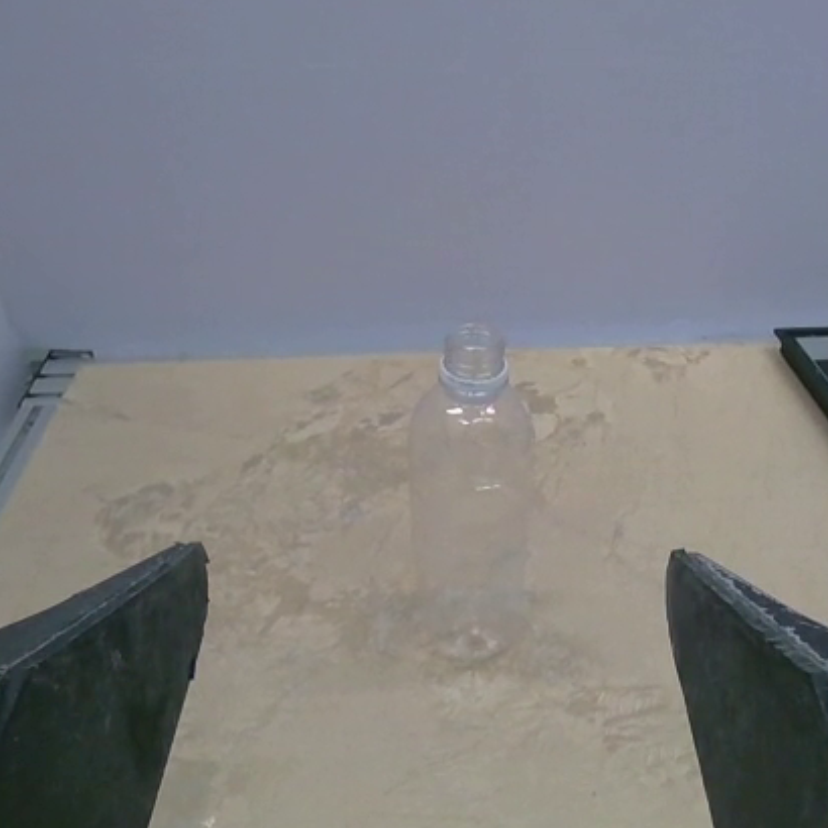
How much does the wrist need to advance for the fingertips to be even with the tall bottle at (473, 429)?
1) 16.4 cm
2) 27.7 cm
1
